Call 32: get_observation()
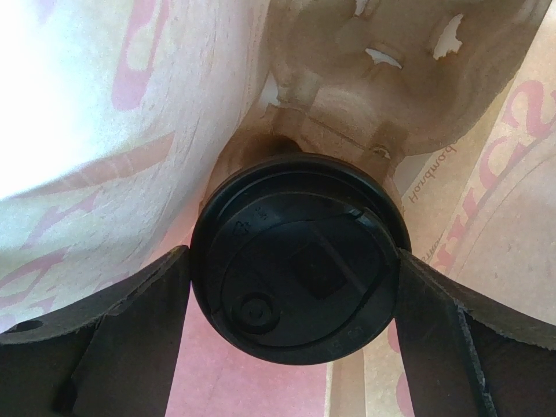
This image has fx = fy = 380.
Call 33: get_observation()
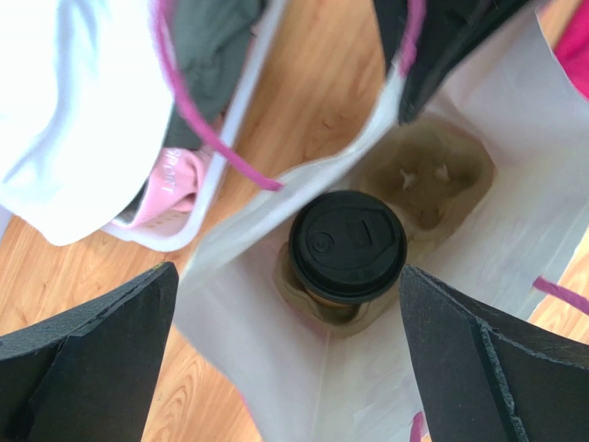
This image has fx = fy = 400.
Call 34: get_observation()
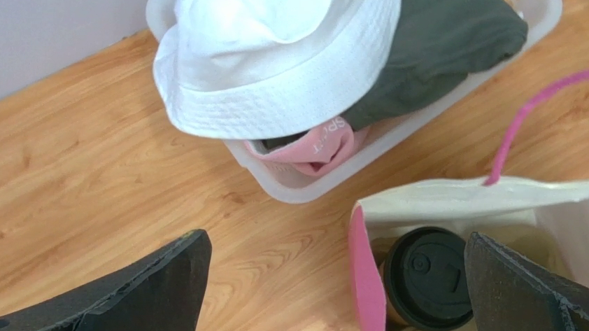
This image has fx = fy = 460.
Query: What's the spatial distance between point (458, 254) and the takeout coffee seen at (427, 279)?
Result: About 3.7 cm.
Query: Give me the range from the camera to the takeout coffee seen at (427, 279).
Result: That's 36.3 cm.
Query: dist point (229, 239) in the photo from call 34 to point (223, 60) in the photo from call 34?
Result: My estimate is 23.2 cm.
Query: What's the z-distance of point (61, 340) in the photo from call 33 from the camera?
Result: That's 7.7 cm.
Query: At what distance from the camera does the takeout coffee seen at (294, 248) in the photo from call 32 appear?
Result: Roughly 13.2 cm from the viewpoint.
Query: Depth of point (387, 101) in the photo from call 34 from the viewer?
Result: Maybe 39.5 cm.
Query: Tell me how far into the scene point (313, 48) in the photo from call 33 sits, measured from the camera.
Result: Somewhere near 43.1 cm.
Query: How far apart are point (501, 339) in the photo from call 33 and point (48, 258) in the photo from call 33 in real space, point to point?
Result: That's roughly 57.9 cm.
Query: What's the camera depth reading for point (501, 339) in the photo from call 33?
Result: I'd say 8.1 cm.
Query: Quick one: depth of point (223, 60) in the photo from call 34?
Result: Maybe 34.5 cm.
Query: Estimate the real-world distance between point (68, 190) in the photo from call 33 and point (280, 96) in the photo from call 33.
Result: Just about 23.7 cm.
